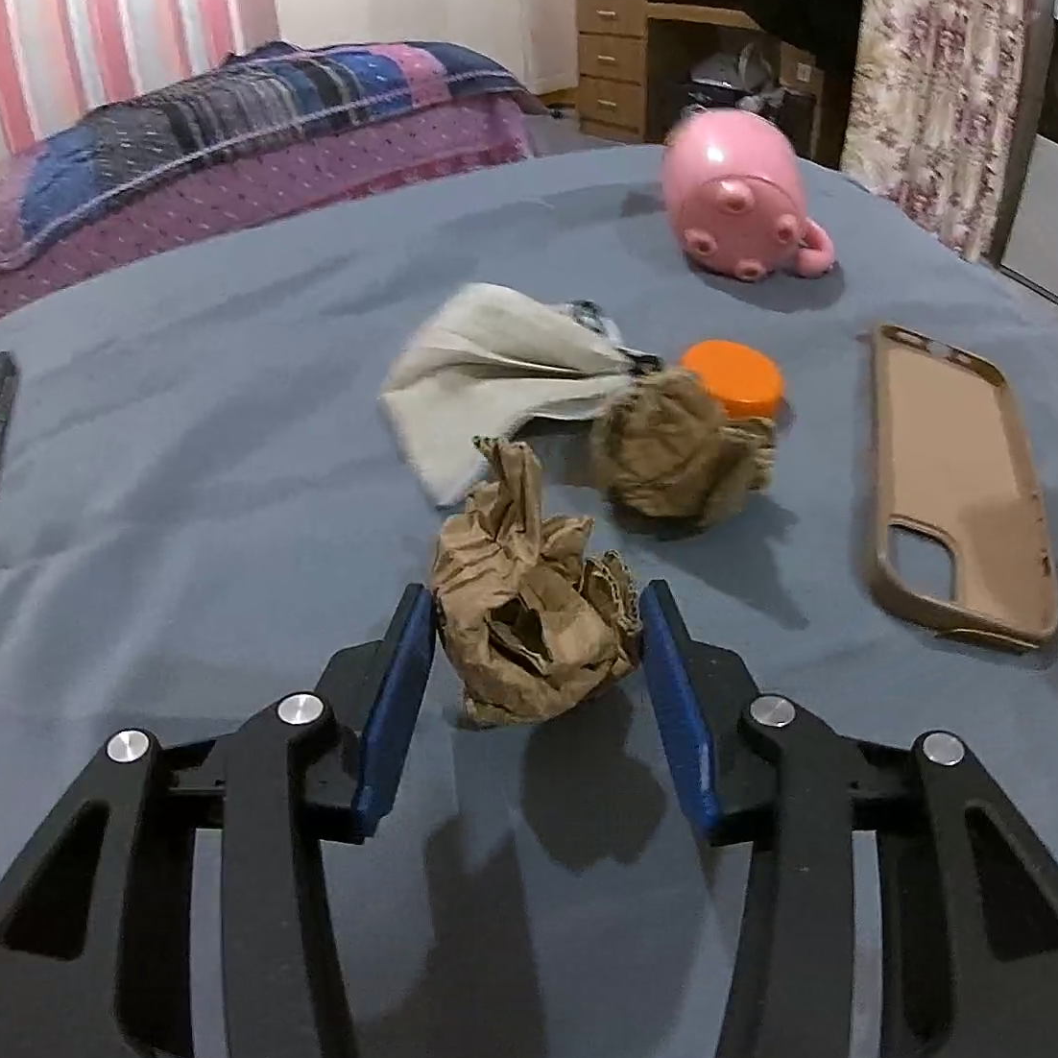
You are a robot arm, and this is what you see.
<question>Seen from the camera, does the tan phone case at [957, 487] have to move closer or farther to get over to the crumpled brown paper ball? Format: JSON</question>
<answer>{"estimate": "closer"}</answer>
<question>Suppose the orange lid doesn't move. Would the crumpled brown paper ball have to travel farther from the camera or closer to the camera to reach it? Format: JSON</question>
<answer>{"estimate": "farther"}</answer>
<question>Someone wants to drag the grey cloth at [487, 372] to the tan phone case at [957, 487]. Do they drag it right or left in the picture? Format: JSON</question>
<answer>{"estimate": "right"}</answer>
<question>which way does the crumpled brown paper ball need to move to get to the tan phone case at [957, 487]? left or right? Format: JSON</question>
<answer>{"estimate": "right"}</answer>
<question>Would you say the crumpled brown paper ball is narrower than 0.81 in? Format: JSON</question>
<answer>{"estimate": false}</answer>
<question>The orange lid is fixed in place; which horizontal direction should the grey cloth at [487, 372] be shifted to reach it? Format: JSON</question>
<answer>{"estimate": "right"}</answer>
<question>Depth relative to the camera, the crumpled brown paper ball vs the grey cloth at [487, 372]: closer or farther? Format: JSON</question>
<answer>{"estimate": "closer"}</answer>
